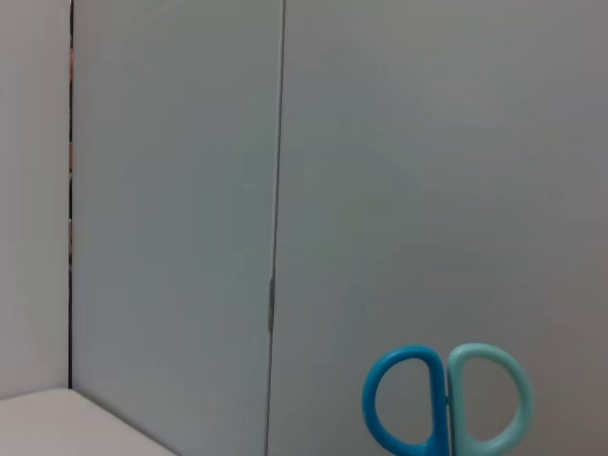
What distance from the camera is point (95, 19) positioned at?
70.1 centimetres

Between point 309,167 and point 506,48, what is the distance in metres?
0.175

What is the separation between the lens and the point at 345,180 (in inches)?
17.29

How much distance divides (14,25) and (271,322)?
0.498 meters

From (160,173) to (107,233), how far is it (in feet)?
0.449

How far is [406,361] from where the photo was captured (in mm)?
412

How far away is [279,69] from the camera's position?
1.584 feet

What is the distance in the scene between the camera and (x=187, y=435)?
601mm

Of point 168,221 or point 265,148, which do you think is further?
point 168,221

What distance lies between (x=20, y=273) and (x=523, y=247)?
0.632 m

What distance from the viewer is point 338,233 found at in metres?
0.446

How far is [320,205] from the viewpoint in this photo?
0.457m

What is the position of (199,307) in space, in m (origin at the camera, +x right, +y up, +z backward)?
(-0.111, -0.078, -0.577)

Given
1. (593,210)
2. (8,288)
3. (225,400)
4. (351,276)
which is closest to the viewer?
(593,210)

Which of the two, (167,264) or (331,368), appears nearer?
(331,368)

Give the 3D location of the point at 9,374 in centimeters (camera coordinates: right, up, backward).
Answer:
(-38.4, -18.6, -74.3)

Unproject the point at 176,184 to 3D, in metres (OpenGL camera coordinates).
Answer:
(-0.139, 0.046, -0.596)

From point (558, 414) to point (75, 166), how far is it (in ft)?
2.103

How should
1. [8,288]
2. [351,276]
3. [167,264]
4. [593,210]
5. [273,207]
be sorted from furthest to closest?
1. [8,288]
2. [167,264]
3. [273,207]
4. [351,276]
5. [593,210]

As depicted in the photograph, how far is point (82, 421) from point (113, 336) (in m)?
0.103

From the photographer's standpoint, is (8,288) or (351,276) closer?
(351,276)

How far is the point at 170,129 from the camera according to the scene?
0.599 meters

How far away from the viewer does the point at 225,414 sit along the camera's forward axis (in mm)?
553
